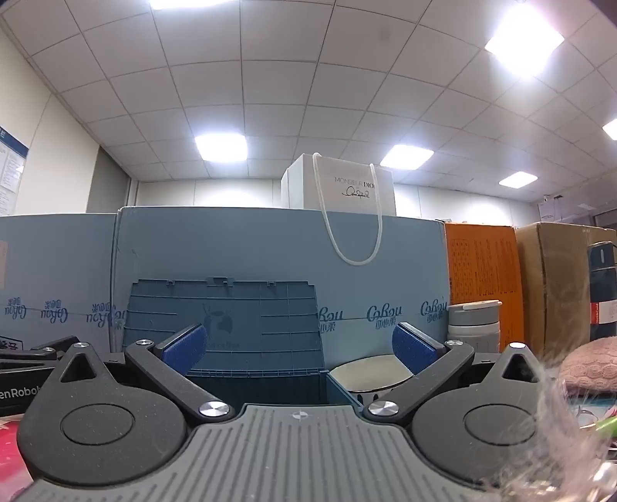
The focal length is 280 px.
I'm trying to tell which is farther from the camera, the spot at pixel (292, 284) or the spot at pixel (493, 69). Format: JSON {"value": "spot at pixel (493, 69)"}
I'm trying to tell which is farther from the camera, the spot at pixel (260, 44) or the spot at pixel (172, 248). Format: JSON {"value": "spot at pixel (260, 44)"}
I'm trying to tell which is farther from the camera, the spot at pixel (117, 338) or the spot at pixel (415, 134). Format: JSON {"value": "spot at pixel (415, 134)"}
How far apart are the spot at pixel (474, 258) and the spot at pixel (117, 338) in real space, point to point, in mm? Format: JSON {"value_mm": 557}
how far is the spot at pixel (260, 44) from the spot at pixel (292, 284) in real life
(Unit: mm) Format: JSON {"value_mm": 2088}
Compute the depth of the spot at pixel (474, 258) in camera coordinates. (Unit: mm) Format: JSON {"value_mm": 439}
